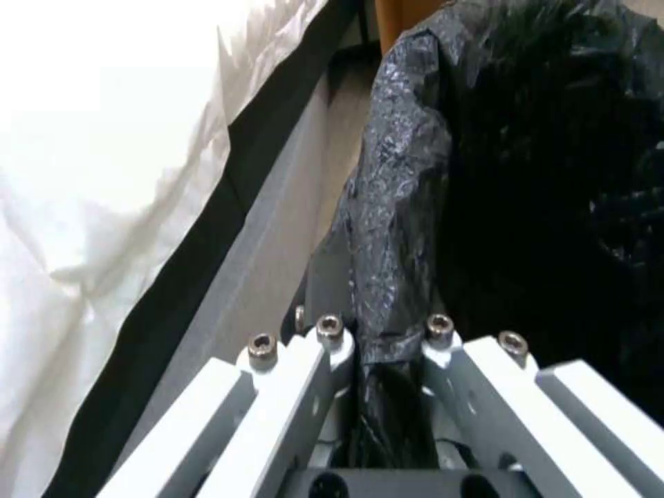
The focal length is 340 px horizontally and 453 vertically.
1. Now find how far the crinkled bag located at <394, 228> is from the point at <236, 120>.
Approximately 46.2 centimeters.
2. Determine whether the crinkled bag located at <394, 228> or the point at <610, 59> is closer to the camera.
The crinkled bag located at <394, 228>.
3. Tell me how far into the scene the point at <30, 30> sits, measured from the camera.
Approximately 22.6 centimeters.
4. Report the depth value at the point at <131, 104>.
Approximately 28.7 centimeters.
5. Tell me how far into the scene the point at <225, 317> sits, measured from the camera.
Approximately 45.7 centimeters.
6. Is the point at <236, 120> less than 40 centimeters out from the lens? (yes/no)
No.
